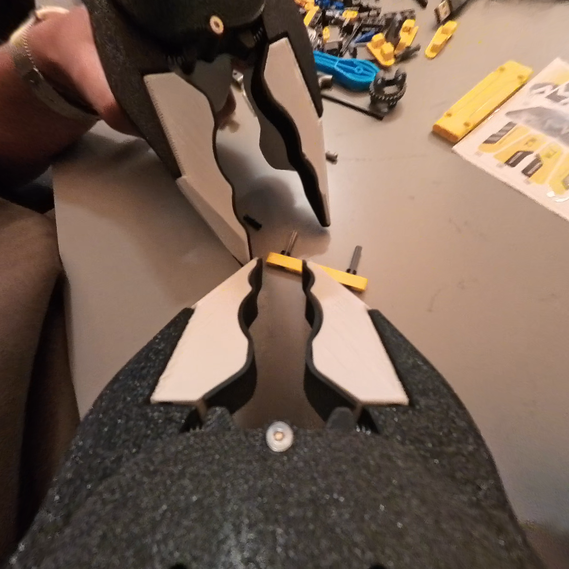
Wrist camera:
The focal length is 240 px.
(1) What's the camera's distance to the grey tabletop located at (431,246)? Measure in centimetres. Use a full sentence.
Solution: Looking through the camera, the grey tabletop located at (431,246) is about 16.7 centimetres away.
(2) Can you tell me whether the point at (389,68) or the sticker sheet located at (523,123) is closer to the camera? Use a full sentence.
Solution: Comparing how far the point at (389,68) and the sticker sheet located at (523,123) are from the camera, the nearer is the sticker sheet located at (523,123).
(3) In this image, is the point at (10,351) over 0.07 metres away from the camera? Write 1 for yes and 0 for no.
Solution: 1
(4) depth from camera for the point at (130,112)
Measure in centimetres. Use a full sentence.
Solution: The z-distance from the camera to the point at (130,112) is 10.2 centimetres.
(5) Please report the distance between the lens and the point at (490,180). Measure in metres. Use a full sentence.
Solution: Along the camera's viewing axis, the point at (490,180) is 0.176 metres out.
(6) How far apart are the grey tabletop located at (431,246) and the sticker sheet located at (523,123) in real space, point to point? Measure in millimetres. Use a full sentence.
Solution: The distance separating the grey tabletop located at (431,246) and the sticker sheet located at (523,123) is roughly 132 millimetres.
